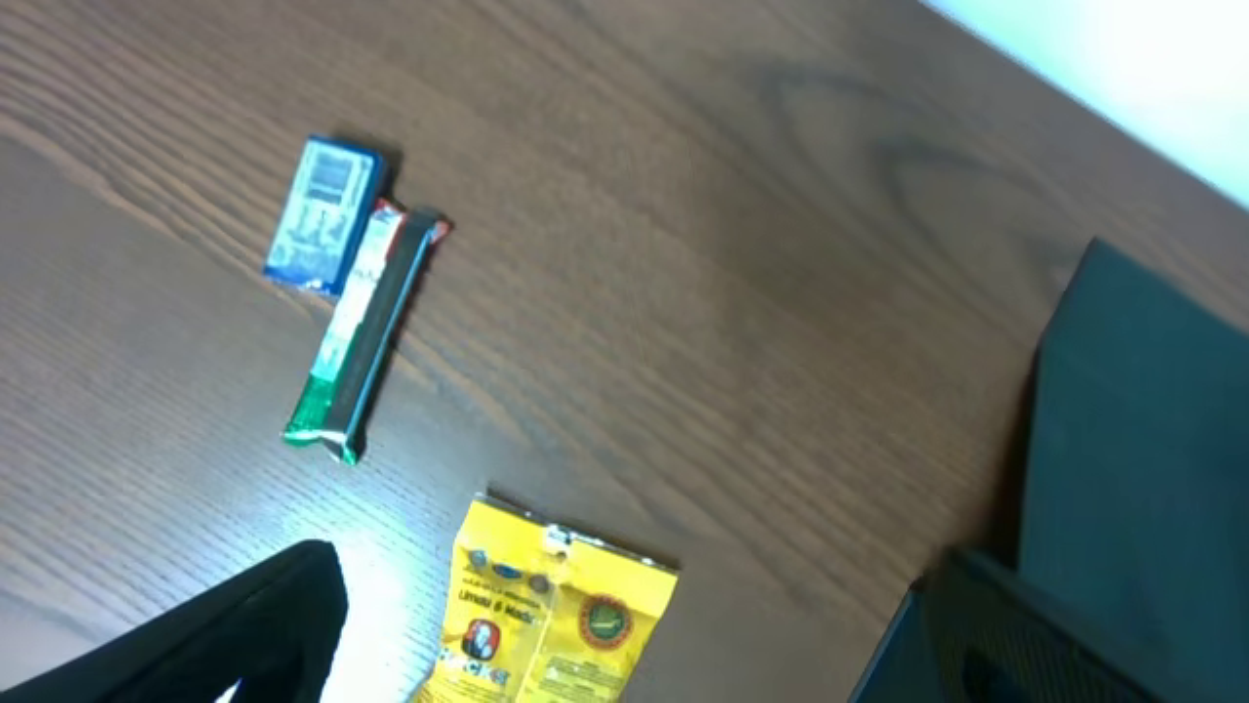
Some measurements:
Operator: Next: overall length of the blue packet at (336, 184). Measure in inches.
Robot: Around 3.0in
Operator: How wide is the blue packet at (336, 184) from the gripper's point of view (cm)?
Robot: Around 4.0cm
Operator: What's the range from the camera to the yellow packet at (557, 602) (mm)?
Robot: Around 320mm
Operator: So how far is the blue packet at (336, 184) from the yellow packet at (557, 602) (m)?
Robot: Around 0.241m
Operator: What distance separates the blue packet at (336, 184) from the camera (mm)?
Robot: Around 323mm
